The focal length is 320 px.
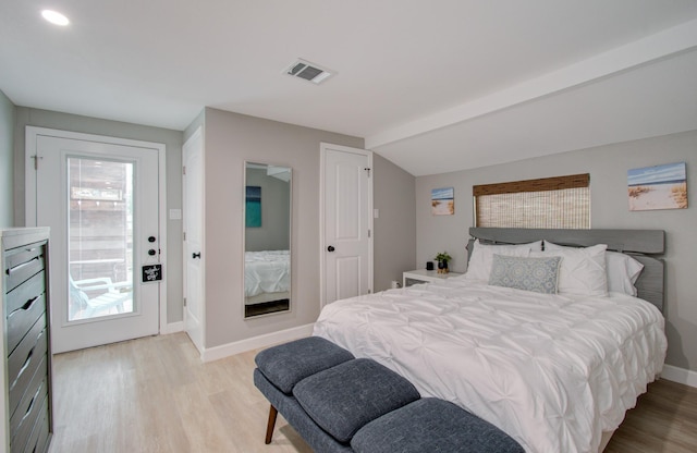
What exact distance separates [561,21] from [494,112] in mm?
1031

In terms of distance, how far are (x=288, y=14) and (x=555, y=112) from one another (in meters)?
2.25

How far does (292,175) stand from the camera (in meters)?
3.57

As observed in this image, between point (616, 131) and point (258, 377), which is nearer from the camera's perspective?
point (258, 377)

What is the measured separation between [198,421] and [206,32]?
2.44 metres

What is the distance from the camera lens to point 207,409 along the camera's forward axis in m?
2.27

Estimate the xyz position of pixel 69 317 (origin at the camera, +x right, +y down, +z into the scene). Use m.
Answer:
(-2.81, 0.92, 3.26)

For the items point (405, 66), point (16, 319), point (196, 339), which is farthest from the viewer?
point (196, 339)

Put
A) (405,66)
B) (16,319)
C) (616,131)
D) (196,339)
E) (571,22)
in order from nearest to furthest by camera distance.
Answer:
(16,319)
(571,22)
(405,66)
(616,131)
(196,339)

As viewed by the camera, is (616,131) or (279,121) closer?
(616,131)

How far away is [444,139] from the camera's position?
355 cm

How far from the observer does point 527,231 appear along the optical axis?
136 inches

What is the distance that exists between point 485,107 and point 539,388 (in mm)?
2308

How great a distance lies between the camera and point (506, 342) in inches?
65.3

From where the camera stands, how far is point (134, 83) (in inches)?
101

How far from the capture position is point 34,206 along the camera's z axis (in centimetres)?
308

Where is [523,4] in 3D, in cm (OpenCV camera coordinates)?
(89, -113, 166)

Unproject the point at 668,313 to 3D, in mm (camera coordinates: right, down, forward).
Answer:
(2590, 702, 2627)

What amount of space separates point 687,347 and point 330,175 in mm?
3514

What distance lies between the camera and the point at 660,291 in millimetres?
2594

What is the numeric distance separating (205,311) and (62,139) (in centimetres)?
223

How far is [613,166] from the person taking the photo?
2.91 meters

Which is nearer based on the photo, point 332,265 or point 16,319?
point 16,319
